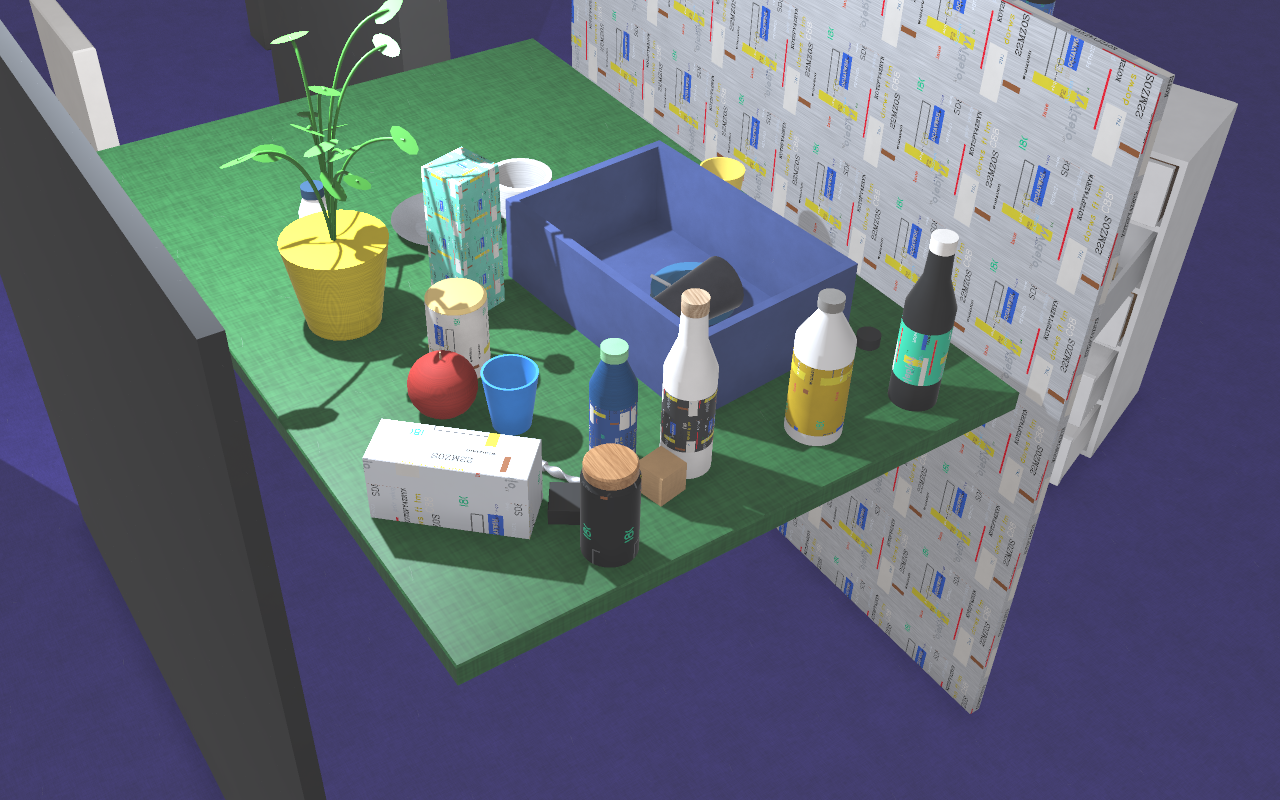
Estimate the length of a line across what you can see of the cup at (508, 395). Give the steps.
True span ≈ 5.6 cm
Edges: (485, 395), (535, 395)
Span in pixels = 535 - 485 = 50 px
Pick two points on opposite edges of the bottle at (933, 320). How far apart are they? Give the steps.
True span ≈ 5.9 cm
Edges: (902, 314), (953, 325)
Span in pixels = sqrt((953 - 902)^2 + (325 - 314)^2) = 52 px
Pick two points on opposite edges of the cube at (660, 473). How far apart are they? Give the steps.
True span ≈ 5.4 cm
Edges: (647, 455), (676, 495)
Span in pixels = sqrt((676 - 647)^2 + (495 - 455)^2) = 49 px
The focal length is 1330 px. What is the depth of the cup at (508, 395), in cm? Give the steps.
Depth = focal length * true span / span in pixels = 1330 * 5.6 / 50 = 149.0 cm
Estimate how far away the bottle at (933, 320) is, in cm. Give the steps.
Depth = focal length * true span / span in pixels = 1330 * 5.9 / 52 = 150.9 cm
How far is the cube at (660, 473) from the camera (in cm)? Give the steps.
Depth = focal length * true span / span in pixels = 1330 * 5.4 / 49 = 146.6 cm
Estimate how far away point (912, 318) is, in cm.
153.0
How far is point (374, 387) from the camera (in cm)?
161.2
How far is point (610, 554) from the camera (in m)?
1.376
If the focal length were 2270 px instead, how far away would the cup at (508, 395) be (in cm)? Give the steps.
Depth = focal length * true span / span in pixels = 2270 * 5.6 / 50 = 254.2 cm
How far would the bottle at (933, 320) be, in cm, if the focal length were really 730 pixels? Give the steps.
Depth = focal length * true span / span in pixels = 730 * 5.9 / 52 = 82.8 cm
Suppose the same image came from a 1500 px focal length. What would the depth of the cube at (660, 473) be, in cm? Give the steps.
Depth = focal length * true span / span in pixels = 1500 * 5.4 / 49 = 165.3 cm
